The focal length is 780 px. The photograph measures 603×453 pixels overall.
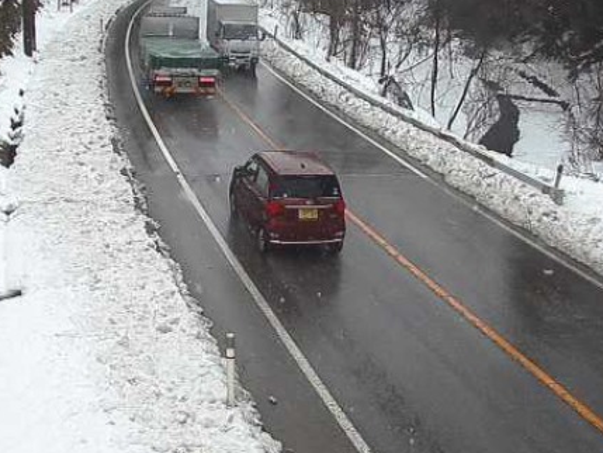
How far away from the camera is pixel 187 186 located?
17429 mm

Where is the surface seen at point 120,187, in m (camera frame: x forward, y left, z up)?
(15.86, 3.75, 0.80)

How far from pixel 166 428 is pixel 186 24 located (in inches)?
1038

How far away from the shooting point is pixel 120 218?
1417 centimetres

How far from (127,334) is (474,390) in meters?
4.53

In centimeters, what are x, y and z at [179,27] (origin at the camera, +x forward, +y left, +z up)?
(3216, 513, 835)

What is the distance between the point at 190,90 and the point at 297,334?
16939 mm

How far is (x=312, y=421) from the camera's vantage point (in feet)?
29.9

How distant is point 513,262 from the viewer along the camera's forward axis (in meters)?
14.2

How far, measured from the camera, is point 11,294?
35.9 ft

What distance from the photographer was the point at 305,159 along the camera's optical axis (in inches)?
576

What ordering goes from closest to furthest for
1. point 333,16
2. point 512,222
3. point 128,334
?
point 128,334
point 512,222
point 333,16

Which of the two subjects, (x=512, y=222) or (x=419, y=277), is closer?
(x=419, y=277)

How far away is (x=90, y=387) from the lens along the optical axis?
8882mm

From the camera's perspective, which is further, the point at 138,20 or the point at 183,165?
the point at 138,20

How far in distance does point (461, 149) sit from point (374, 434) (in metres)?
12.2

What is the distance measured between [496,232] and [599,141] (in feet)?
46.0

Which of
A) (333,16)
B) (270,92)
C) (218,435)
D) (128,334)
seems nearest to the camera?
(218,435)

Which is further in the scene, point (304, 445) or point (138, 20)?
point (138, 20)

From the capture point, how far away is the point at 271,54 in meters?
36.4

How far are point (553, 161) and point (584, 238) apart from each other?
66.7 feet

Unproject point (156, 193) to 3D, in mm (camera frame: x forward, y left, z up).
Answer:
(16760, 3157, 719)

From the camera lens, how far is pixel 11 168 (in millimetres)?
16525
